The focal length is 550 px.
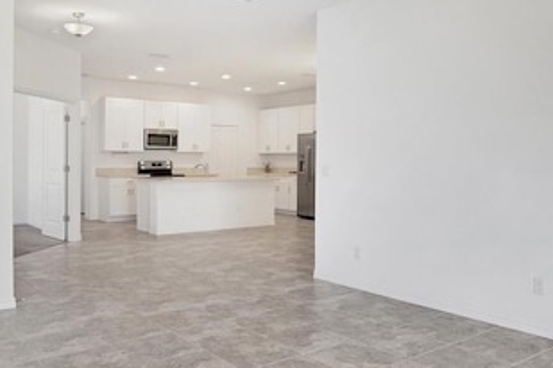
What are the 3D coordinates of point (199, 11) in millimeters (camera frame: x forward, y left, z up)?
(5739, 818, 1841)

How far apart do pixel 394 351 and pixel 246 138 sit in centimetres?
946

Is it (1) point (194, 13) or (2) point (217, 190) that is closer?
(1) point (194, 13)

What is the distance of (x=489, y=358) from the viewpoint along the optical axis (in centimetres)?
357

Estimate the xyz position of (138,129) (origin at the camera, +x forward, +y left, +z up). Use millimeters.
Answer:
(10783, 2725, 1093)

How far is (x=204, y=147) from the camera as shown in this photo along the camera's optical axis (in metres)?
11.8

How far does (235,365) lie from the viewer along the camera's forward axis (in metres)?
3.44

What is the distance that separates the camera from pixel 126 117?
10610 millimetres

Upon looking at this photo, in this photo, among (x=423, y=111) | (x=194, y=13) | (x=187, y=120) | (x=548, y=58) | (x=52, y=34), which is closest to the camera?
(x=548, y=58)

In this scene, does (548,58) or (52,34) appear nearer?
(548,58)

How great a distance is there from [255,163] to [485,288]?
9.02m

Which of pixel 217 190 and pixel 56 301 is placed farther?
pixel 217 190

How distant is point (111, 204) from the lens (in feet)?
34.9

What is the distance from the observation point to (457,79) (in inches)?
177

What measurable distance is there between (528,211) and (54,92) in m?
6.15

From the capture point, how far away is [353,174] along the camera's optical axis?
215 inches

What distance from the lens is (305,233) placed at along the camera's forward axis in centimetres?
923

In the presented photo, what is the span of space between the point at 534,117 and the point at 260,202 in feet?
21.6

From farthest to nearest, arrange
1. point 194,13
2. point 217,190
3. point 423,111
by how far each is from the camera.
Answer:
1. point 217,190
2. point 194,13
3. point 423,111

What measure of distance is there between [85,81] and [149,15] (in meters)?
5.18

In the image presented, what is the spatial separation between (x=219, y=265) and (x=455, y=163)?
10.3 feet

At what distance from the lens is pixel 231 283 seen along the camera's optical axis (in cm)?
562

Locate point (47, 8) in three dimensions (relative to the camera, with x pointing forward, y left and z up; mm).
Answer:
(5614, 2378, 1836)
